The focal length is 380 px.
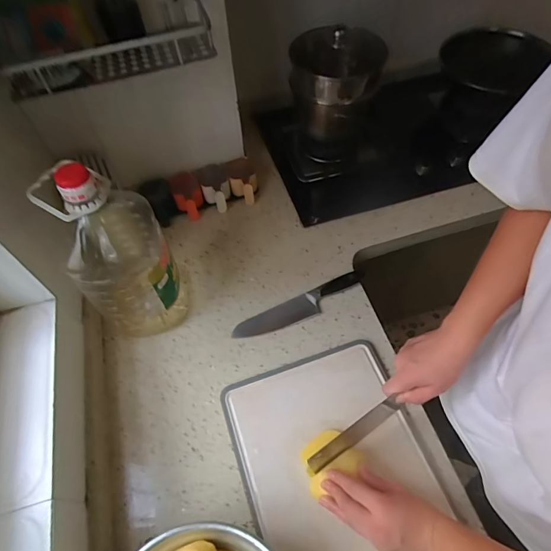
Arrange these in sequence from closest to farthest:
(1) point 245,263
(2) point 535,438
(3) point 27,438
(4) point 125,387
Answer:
(2) point 535,438
(3) point 27,438
(4) point 125,387
(1) point 245,263

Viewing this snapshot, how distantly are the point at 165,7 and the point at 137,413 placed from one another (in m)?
0.678

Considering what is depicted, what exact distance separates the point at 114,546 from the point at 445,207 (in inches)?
34.85

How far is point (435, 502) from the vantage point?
0.572 meters

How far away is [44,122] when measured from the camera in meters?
0.710

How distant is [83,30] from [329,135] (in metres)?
0.518

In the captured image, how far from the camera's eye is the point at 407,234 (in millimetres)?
847

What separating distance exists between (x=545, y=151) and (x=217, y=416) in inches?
22.80

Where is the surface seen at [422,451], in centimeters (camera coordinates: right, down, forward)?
(23.7, 28.5, 61.4)

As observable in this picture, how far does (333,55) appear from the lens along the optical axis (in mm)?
838

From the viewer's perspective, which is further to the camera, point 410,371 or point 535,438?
point 410,371

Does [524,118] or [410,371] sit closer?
[524,118]

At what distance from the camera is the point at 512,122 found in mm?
374

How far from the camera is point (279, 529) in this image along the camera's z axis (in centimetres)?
54.9

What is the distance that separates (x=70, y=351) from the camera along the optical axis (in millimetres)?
637

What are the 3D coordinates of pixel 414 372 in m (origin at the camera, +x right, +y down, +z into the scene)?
(0.190, 0.133, 0.518)

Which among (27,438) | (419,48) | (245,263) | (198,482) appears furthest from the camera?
(419,48)

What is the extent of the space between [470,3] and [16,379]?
4.711 feet

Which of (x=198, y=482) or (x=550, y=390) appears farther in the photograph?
(x=198, y=482)

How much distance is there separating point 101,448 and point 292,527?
0.316 metres

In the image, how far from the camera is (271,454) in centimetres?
61.2

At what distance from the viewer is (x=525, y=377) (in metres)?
0.352

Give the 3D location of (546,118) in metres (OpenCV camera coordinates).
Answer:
(0.244, -0.141, 0.343)
